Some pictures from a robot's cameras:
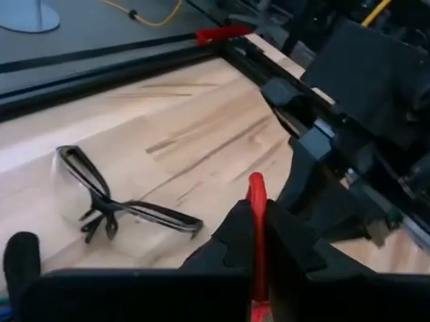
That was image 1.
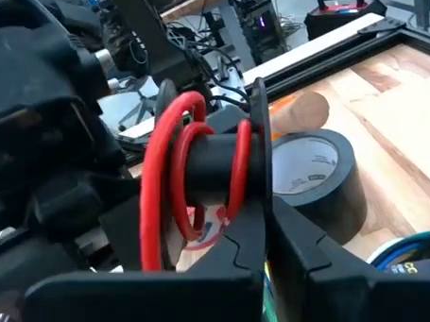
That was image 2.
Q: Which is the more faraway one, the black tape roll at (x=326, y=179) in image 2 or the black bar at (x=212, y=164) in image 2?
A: black tape roll
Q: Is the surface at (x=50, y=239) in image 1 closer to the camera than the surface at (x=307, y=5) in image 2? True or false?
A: True.
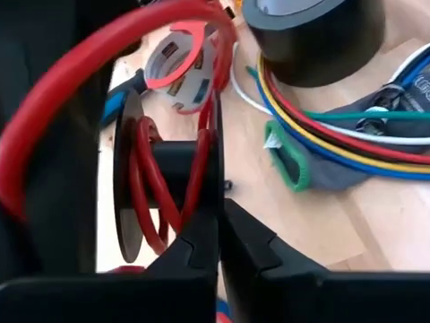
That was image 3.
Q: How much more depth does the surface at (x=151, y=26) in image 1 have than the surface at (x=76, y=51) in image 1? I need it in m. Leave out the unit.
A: 0.569
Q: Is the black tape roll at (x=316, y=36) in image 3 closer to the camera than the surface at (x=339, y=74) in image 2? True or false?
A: True.
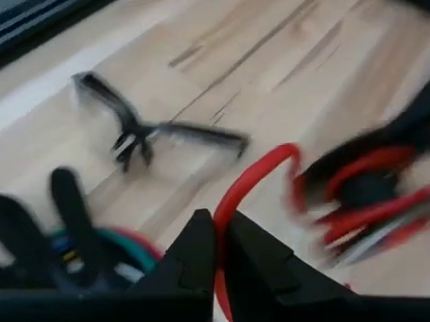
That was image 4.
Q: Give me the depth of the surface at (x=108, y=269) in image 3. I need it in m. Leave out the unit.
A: 0.306
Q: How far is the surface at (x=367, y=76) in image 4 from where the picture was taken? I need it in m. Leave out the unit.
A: 0.340
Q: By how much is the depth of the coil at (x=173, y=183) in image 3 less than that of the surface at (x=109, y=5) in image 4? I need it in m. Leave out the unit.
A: 0.221
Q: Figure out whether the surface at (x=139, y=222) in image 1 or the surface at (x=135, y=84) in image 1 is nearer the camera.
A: surface at (x=139, y=222) in image 1
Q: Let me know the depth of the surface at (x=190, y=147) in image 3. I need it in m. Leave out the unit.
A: 0.115
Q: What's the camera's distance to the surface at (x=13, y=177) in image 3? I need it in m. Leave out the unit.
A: 0.051
